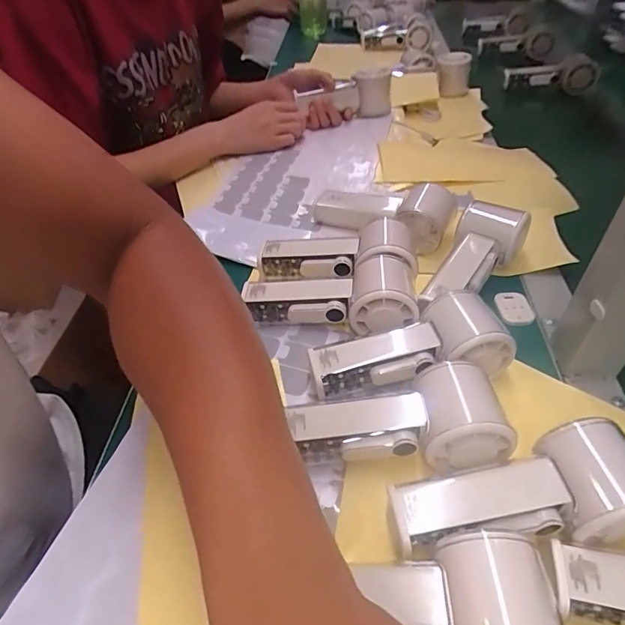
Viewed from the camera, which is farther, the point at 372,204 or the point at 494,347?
the point at 372,204

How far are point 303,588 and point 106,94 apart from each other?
61.9 centimetres

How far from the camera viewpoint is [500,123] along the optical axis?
0.875 meters

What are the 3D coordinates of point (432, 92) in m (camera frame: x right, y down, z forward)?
(0.180, -0.330, 0.672)

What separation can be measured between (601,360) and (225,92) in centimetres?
63.6

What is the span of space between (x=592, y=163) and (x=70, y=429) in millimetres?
1243

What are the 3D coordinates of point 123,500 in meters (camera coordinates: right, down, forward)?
(-0.127, 0.126, 0.301)

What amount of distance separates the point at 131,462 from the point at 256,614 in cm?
18.3

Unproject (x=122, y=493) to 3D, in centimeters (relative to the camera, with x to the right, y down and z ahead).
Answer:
(-12.9, 12.2, 30.3)

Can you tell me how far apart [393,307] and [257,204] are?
26.3 centimetres

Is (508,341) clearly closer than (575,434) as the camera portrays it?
No

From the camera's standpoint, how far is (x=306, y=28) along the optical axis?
100.2 centimetres

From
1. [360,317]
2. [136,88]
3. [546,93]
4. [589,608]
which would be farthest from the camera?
[546,93]

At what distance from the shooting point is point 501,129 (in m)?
0.902

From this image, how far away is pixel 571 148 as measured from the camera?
1.039m

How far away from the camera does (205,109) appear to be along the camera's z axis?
2.367 feet

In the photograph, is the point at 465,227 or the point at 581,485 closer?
the point at 581,485

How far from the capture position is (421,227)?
1.496ft

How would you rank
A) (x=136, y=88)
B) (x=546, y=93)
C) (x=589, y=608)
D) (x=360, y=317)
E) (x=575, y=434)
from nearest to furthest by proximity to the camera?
1. (x=589, y=608)
2. (x=575, y=434)
3. (x=360, y=317)
4. (x=136, y=88)
5. (x=546, y=93)

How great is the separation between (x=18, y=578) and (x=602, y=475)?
400mm

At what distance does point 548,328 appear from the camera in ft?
1.317

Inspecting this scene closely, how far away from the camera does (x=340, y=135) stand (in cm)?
65.8

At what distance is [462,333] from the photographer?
1.106 ft
